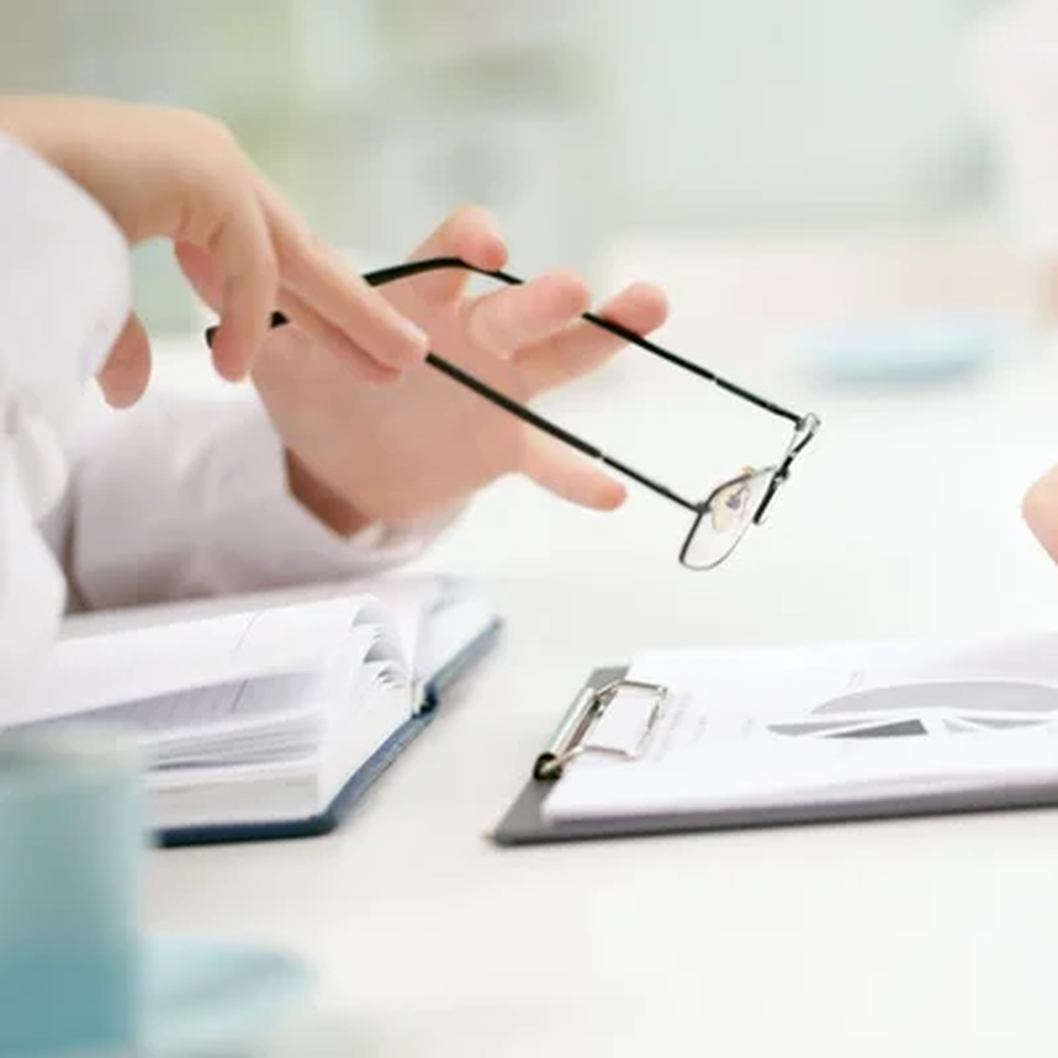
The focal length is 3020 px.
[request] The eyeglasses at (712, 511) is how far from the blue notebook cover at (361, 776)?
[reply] ~12.8cm
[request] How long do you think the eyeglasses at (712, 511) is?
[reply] ~16.5cm
